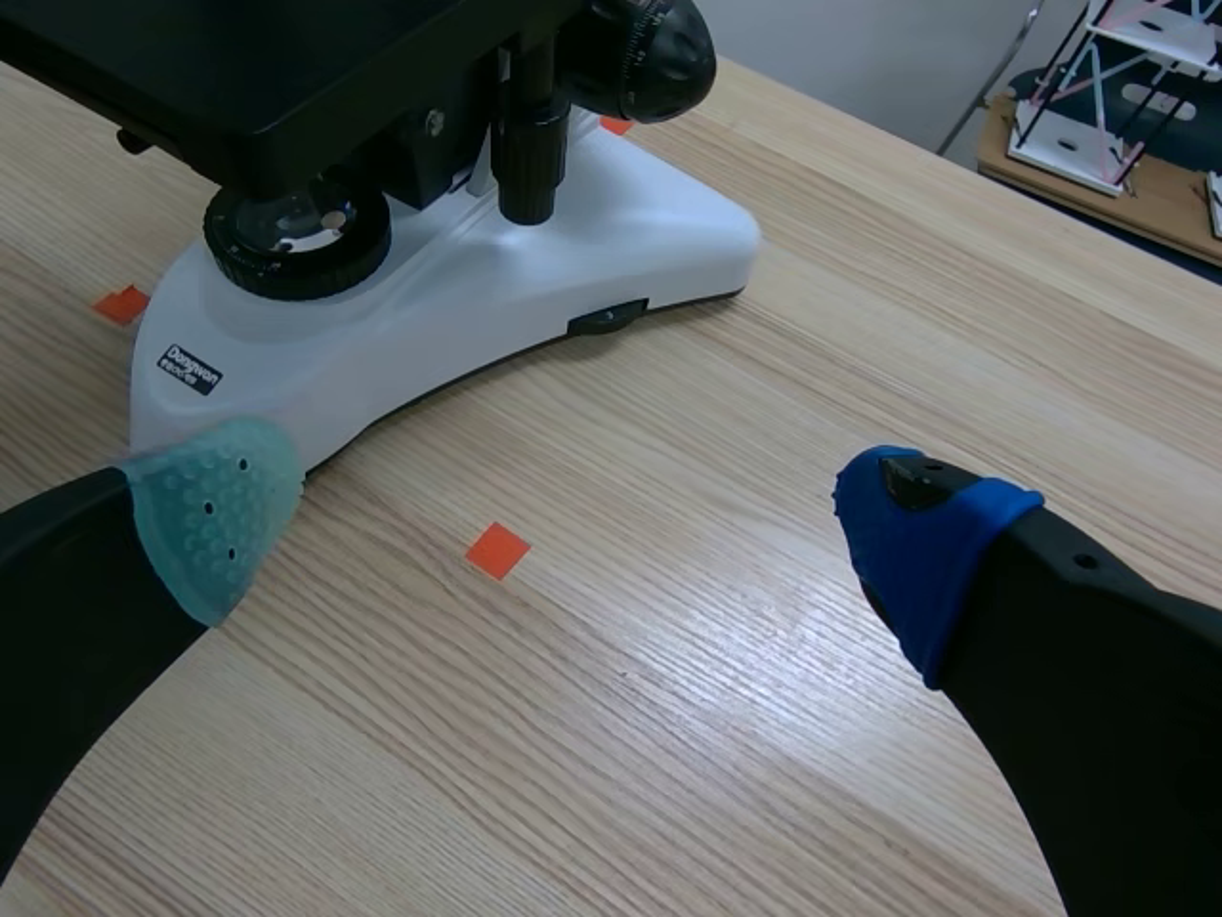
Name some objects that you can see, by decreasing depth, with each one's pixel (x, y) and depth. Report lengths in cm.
- white rack: [1098, 159], 94.4 cm
- orange square sticker: [125, 306], 34.4 cm
- orange square sticker: [497, 551], 30.5 cm

